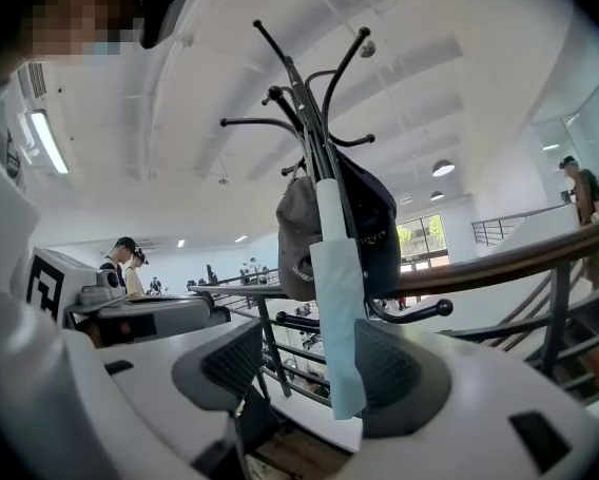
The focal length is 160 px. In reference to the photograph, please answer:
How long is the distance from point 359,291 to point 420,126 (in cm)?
485.9

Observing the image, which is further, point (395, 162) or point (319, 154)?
point (395, 162)

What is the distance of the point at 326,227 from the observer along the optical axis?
0.695 ft

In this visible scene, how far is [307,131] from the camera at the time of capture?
0.278 m

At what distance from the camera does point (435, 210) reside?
5222mm

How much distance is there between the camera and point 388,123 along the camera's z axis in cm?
296.5

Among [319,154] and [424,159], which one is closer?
[319,154]

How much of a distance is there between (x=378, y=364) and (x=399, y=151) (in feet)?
17.420

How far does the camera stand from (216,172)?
3.723 m

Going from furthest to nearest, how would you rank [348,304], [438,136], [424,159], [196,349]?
[424,159], [438,136], [348,304], [196,349]

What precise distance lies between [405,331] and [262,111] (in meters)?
3.491

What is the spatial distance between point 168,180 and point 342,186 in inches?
180.96

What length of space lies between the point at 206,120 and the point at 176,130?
1.820 feet

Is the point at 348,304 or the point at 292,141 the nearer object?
the point at 348,304

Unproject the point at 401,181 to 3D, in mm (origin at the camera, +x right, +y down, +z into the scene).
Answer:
(3707, -2165, 5082)

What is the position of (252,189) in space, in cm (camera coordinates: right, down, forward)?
(-144.1, -155.9, 471.5)

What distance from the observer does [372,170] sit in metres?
4.668

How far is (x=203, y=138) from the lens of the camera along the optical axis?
8.542 ft

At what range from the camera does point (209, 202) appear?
463.7cm

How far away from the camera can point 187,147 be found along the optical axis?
2614 millimetres

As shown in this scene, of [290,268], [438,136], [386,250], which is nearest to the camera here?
[386,250]

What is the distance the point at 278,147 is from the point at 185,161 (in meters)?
2.200

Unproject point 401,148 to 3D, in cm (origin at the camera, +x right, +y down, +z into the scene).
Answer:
(279.6, -258.5, 364.4)
